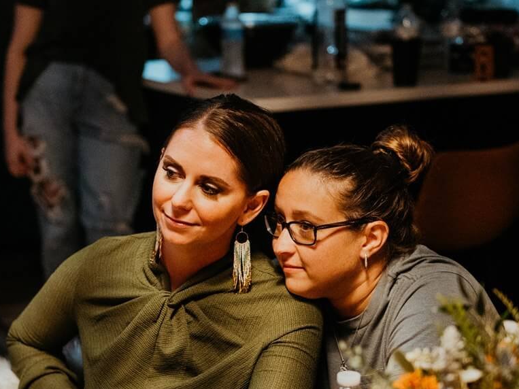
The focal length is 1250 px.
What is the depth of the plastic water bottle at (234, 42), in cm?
417.2
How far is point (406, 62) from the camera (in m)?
4.05
